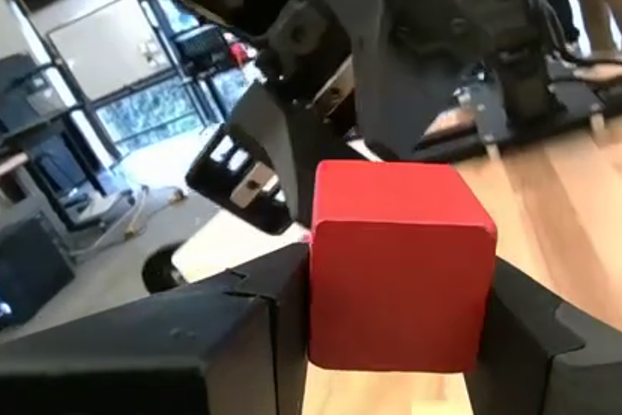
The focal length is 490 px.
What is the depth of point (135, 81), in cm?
458.0
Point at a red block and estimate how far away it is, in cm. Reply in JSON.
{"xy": [406, 232], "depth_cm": 7.7}
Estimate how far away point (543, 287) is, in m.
0.081
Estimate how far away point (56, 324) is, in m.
2.586
